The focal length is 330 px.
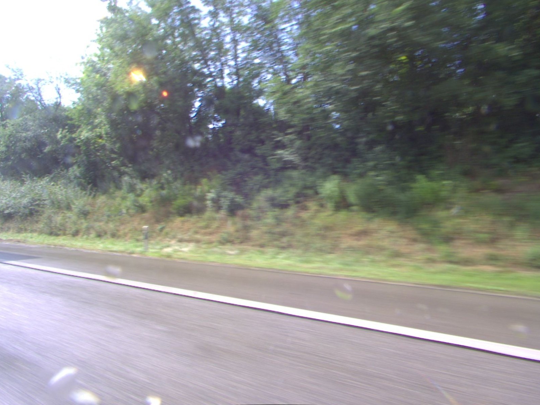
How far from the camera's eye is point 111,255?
11.5 metres

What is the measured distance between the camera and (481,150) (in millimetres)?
12426

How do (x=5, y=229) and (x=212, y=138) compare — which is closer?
(x=212, y=138)

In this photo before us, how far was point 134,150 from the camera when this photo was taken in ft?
87.0

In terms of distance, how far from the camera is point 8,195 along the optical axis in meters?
26.7

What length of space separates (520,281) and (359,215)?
16.9 feet

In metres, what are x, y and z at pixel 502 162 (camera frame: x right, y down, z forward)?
(7.95, -1.32, 11.29)

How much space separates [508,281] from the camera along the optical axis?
265 inches

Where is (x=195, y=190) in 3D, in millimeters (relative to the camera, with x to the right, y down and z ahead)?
(-3996, -613, 17821)

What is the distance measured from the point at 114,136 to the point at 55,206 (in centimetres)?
627

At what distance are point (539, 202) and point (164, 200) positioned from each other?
16956 mm

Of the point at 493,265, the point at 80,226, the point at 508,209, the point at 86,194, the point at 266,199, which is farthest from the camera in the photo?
the point at 86,194

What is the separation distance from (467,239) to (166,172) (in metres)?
16.9

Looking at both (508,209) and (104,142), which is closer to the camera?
(508,209)

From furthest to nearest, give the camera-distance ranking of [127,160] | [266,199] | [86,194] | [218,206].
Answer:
[127,160] > [86,194] > [218,206] > [266,199]

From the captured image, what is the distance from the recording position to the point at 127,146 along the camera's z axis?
2493 centimetres

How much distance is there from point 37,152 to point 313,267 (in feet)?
109

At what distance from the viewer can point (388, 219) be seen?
37.1 ft

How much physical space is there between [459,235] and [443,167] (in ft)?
10.1

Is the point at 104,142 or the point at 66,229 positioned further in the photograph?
the point at 104,142

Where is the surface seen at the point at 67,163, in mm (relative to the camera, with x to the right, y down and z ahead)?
(-20125, -3726, 33194)

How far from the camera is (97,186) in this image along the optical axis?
25.0 meters

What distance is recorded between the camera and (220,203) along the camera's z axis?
15.7 metres
